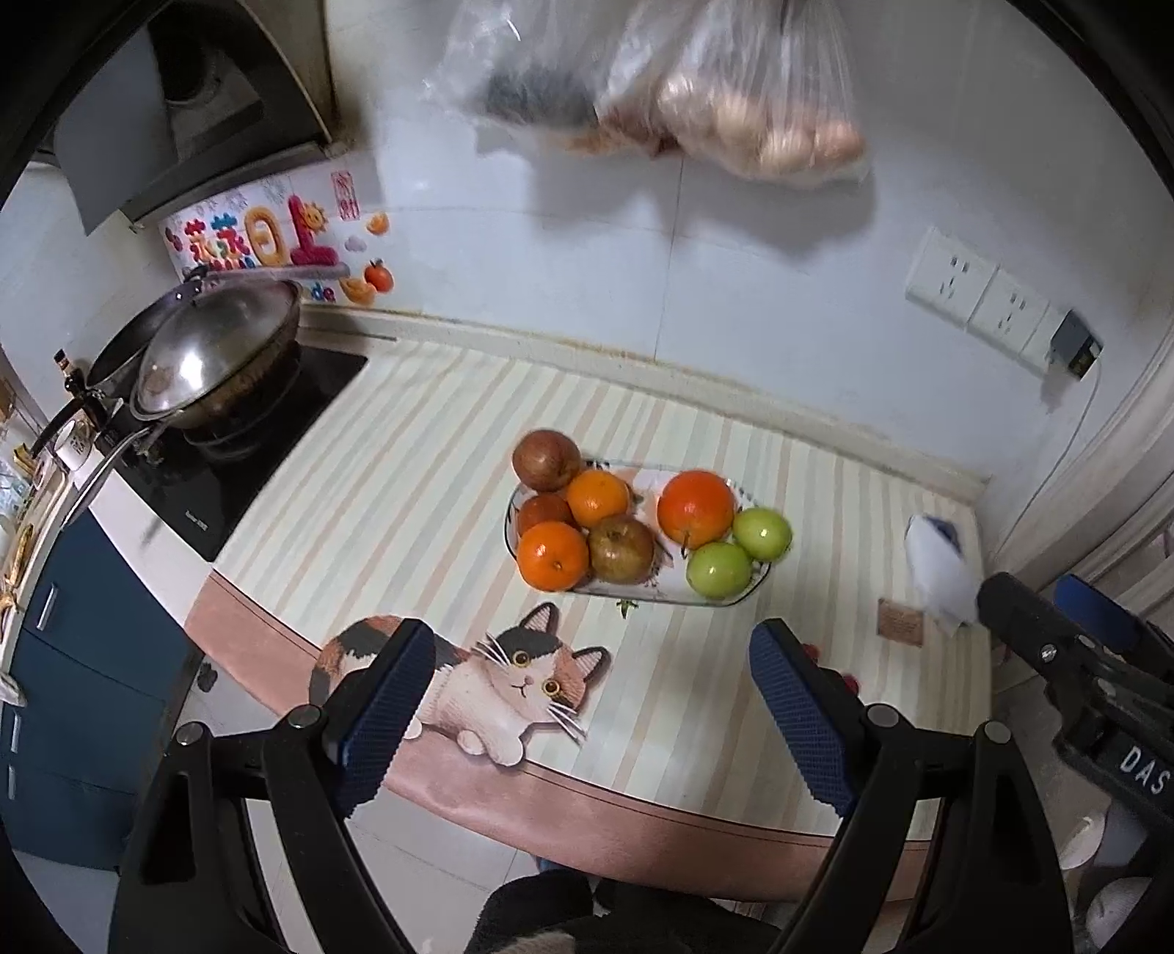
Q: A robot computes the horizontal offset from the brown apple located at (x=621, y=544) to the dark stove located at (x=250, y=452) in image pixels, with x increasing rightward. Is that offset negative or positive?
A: Negative
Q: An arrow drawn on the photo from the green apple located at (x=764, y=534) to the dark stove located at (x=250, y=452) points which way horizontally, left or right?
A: Left
